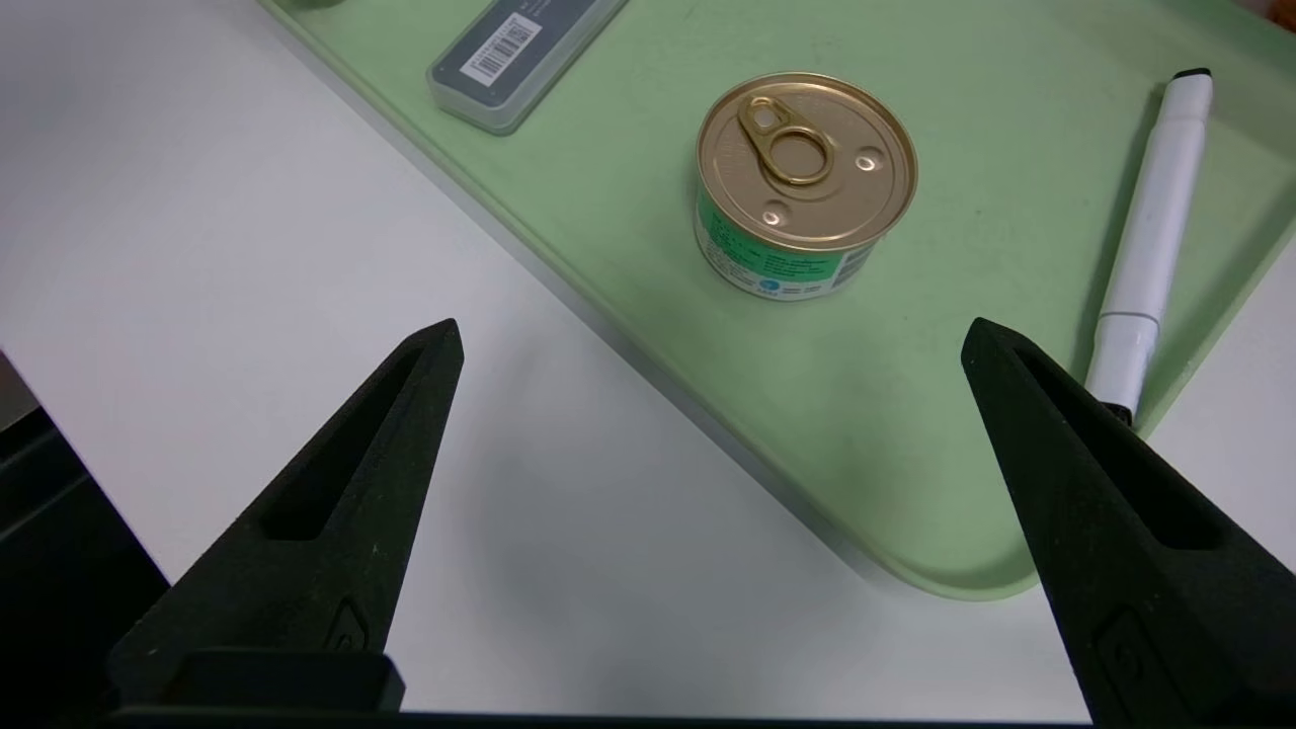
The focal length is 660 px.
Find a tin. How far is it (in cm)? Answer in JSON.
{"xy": [807, 163], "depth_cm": 20.0}
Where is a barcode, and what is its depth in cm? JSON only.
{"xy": [497, 54], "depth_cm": 23.9}
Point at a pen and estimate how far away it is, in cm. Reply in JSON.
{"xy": [1140, 281], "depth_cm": 20.5}
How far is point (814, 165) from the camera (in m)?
0.20
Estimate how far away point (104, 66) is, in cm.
25.5
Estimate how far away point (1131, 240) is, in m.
0.21
